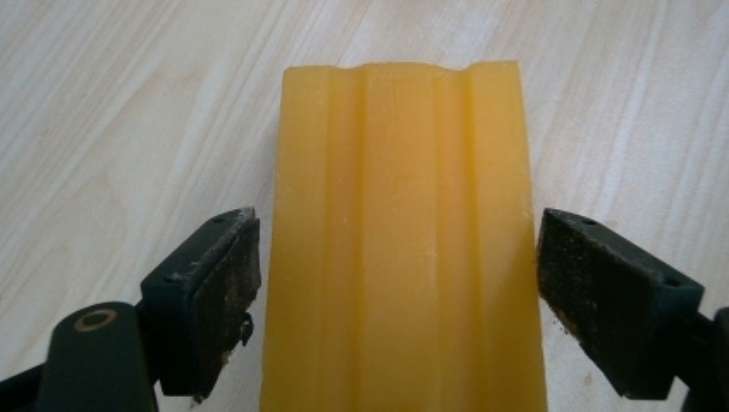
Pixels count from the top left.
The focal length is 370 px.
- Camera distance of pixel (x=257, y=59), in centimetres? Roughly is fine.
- The camera is 15 centimetres from pixel (x=257, y=59).
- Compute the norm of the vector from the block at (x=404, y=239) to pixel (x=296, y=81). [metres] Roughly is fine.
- ~0.06 metres
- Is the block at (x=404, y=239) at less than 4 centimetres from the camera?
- no
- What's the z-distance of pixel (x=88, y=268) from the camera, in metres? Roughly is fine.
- Maybe 0.13 metres.
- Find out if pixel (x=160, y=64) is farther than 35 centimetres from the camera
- no
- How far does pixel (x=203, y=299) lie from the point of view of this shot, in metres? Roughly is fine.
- 0.07 metres from the camera.
